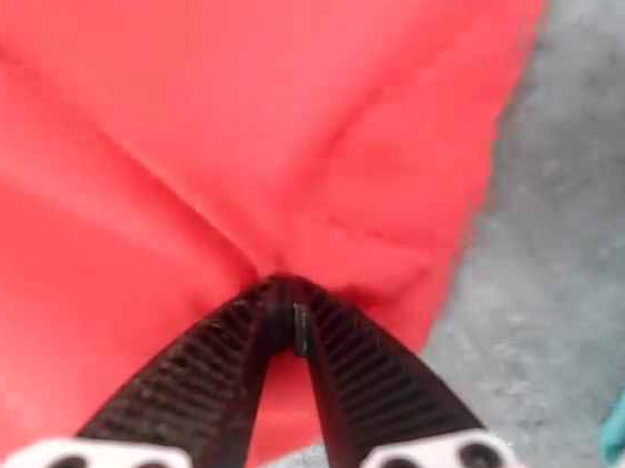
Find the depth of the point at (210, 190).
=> About 0.115 metres.
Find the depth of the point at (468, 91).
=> About 0.096 metres.
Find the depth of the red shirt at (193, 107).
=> About 0.103 metres.
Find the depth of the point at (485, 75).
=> About 0.094 metres.
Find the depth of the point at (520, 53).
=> About 0.092 metres.
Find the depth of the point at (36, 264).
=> About 0.129 metres.
